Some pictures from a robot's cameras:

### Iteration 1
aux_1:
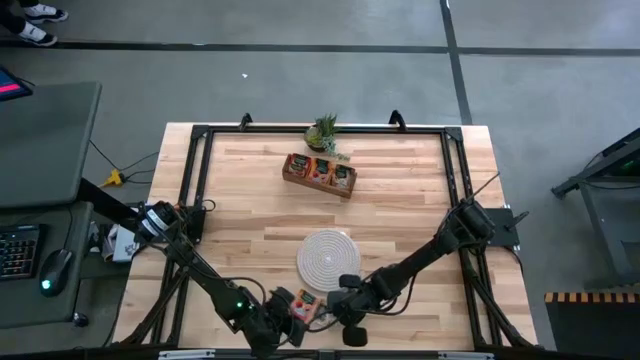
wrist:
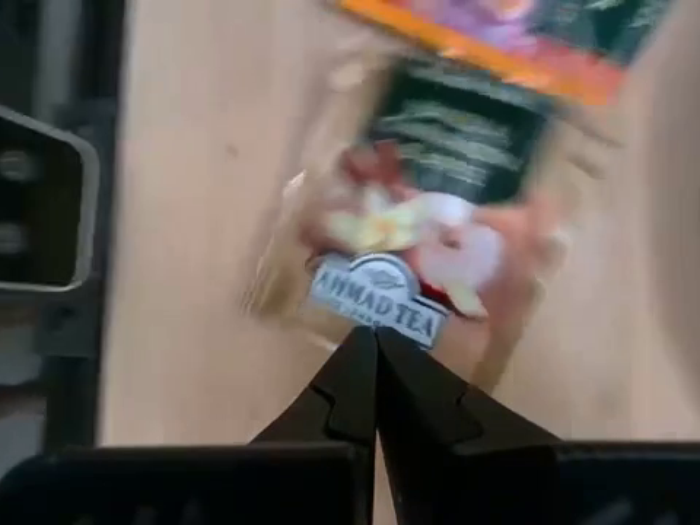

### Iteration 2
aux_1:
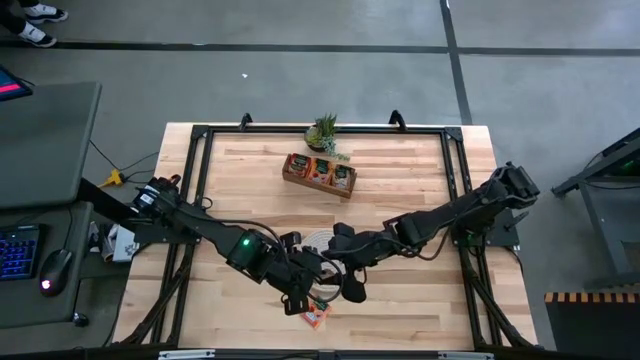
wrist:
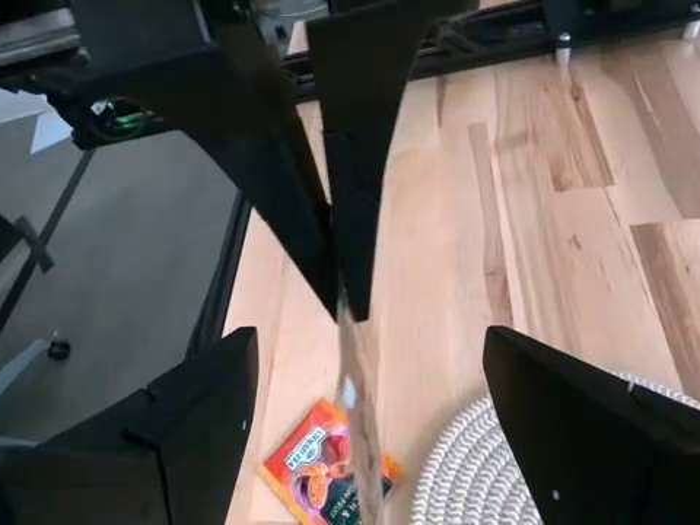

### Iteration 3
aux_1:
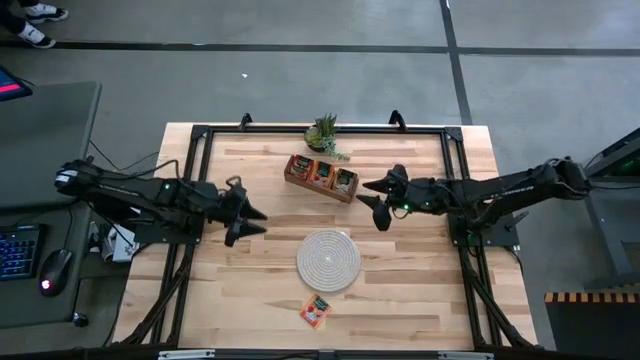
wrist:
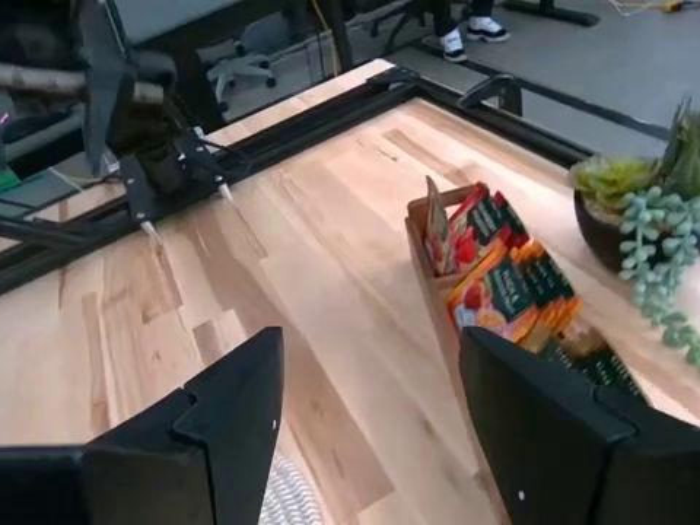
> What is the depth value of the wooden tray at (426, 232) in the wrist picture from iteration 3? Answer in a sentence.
Its depth is about 40.0cm.
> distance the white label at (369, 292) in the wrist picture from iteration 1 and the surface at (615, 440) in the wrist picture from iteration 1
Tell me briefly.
6.1cm or so.
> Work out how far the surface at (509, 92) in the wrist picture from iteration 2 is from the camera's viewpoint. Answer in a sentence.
It's 45.5cm away.
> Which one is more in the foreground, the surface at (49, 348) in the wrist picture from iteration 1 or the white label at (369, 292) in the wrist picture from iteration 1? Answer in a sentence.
The white label at (369, 292) in the wrist picture from iteration 1 is closest.
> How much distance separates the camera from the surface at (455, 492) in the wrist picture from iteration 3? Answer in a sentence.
The surface at (455, 492) in the wrist picture from iteration 3 sits about 28.9cm away.
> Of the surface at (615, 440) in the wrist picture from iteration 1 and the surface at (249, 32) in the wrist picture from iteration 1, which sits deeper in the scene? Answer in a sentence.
The surface at (249, 32) in the wrist picture from iteration 1 is farther.
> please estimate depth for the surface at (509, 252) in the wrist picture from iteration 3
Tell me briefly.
Around 33.1cm.
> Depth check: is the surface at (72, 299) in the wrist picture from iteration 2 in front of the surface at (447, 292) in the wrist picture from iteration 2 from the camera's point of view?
no
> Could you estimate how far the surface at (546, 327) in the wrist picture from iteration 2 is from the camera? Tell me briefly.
Depth: 31.8cm.
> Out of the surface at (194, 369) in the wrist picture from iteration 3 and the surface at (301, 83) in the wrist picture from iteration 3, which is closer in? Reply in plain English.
Looks like the surface at (194, 369) in the wrist picture from iteration 3.
